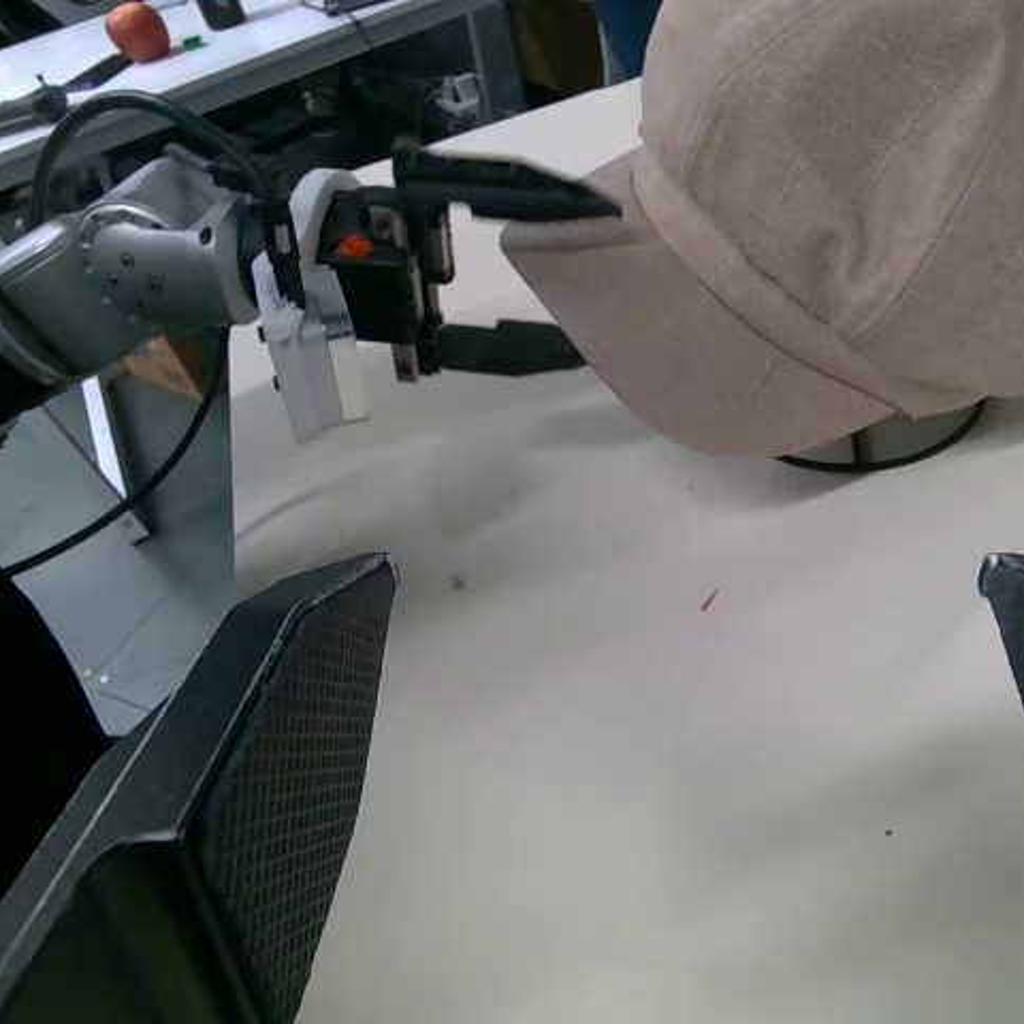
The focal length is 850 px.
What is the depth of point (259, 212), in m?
0.31
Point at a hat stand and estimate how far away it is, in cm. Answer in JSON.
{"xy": [899, 442], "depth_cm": 36.7}
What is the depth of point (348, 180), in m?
0.32
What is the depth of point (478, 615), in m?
0.35
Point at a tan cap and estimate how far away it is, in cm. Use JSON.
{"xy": [873, 193], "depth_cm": 27.1}
